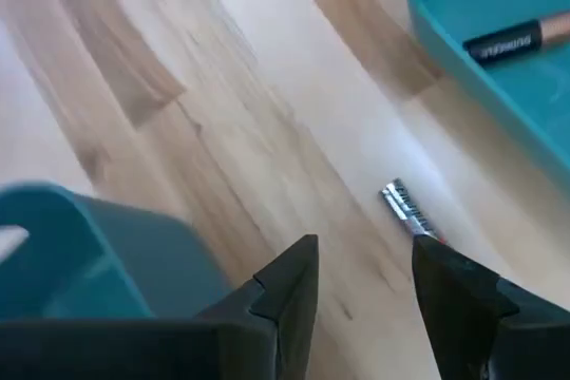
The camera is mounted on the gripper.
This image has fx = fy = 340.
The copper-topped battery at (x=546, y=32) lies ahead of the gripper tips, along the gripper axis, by 7.2 centimeters.
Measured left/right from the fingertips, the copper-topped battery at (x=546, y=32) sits 8.6 centimeters right.
